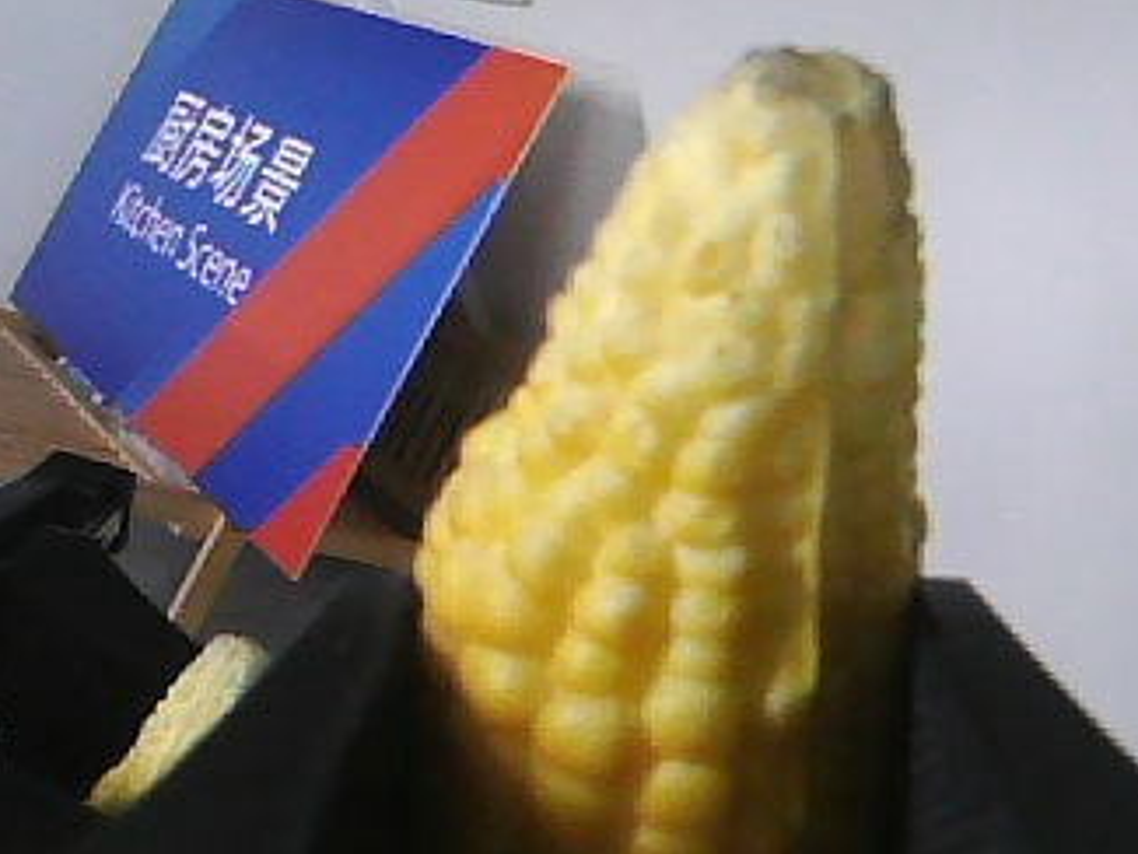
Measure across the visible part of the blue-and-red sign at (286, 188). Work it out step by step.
True size ~ 28.9 cm
Endpoints: (153, 438), (378, 18)
Size in the image = sqrt((378 - 153)**2 + (438 - 18)**2) = 476 px
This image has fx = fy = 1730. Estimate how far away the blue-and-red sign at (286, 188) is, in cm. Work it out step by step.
Distance from the camera = focal length * true size / size in the image = 1730 * 28.9 / 476 = 105.0 cm
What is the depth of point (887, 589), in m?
0.11
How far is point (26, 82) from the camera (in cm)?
132.6
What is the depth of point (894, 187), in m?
0.10
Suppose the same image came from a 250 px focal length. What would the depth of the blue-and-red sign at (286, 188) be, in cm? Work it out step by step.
Distance from the camera = focal length * true size / size in the image = 250 * 28.9 / 476 = 15.2 cm
